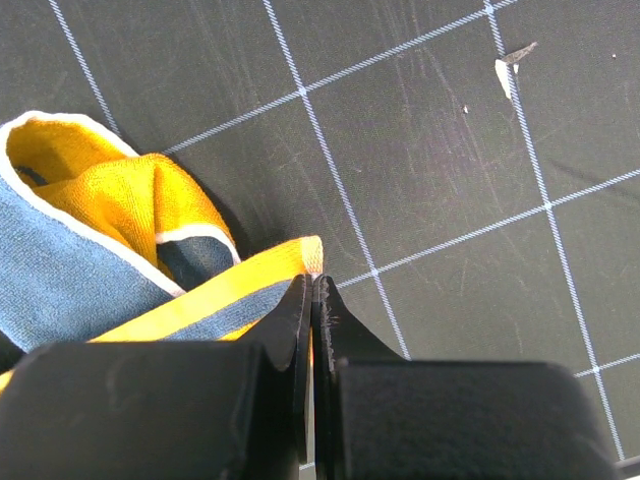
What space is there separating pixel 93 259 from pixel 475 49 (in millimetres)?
219

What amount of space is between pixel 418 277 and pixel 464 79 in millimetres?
110

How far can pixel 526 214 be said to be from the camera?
223 mm

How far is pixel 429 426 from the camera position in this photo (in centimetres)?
3.0

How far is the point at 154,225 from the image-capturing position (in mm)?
209

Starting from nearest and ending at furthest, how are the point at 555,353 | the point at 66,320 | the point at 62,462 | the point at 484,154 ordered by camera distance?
the point at 62,462
the point at 66,320
the point at 484,154
the point at 555,353

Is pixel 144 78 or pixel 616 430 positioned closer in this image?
pixel 144 78

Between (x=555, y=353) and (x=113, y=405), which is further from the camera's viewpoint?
(x=555, y=353)

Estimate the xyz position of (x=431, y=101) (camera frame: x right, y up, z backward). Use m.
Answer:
(0.060, 0.074, -0.212)

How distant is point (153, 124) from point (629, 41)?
0.26 metres

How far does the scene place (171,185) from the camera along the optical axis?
21.2 cm

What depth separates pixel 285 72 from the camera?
0.21 m

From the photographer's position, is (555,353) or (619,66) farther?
(555,353)

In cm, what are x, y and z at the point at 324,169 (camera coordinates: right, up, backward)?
(0.2, 3.9, -22.1)

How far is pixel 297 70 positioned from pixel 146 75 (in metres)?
0.08

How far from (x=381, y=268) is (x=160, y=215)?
126 mm

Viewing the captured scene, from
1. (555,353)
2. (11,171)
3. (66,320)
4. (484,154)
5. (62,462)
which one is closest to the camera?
(62,462)

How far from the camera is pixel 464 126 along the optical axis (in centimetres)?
21.4

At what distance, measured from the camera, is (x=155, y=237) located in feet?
0.69

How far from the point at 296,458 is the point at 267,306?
9.5 centimetres

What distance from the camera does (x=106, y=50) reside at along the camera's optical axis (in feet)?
0.70

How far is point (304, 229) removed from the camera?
9.00 inches

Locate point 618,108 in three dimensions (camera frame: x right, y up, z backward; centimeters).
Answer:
(15.9, 7.0, -21.0)
